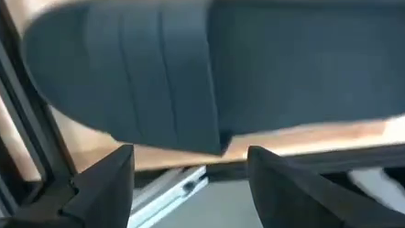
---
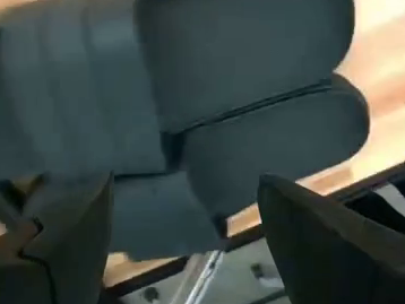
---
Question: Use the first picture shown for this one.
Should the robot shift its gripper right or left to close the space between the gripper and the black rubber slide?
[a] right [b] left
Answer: [a] right

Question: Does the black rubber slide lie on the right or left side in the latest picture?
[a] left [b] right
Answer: [a] left

